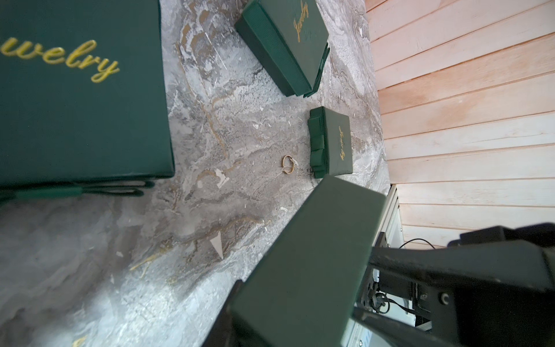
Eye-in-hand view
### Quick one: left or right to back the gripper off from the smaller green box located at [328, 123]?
left

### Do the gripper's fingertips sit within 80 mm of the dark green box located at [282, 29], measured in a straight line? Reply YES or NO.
NO

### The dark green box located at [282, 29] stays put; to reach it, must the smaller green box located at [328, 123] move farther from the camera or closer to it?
closer

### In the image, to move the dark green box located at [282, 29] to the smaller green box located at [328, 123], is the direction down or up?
down

